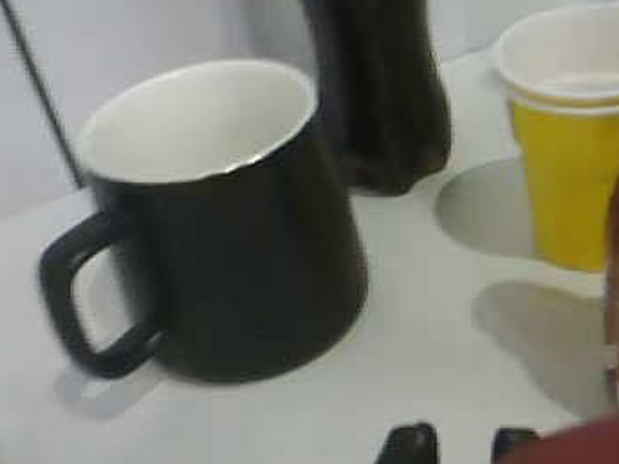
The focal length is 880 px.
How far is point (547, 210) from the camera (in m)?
0.340
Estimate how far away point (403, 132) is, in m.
0.391
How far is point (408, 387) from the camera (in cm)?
31.1
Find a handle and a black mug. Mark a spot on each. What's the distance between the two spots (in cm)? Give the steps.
Handle: at (107, 228), depth ≈ 27.9 cm
Black mug: at (228, 228), depth ≈ 28.3 cm
Difference across the image ≈ 3.7 cm
Depth difference = 28.3 - 27.9 = 0.4 cm
Total distance = √(difference across the image² + depth difference²) = √(3.7² + 0.4²) = 3.7 cm
